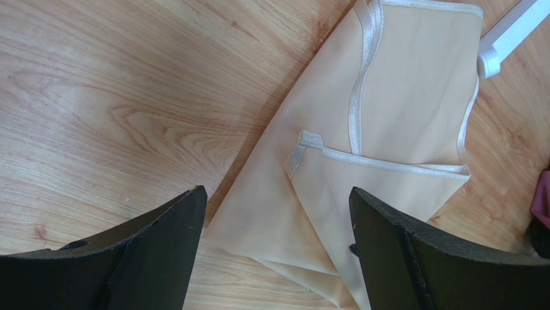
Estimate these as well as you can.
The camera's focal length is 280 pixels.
Prompt: Does the gap between the lens and the surface at 275,83 exceed 14 inches? Return a boolean.
Response: False

Prompt: farther from camera: the surface at 441,183 or the surface at 337,106?
Response: The surface at 441,183.

Prompt: From where the camera is, is the surface at 184,131 the more distant one compared to the surface at 340,32? Return a boolean.
Response: False

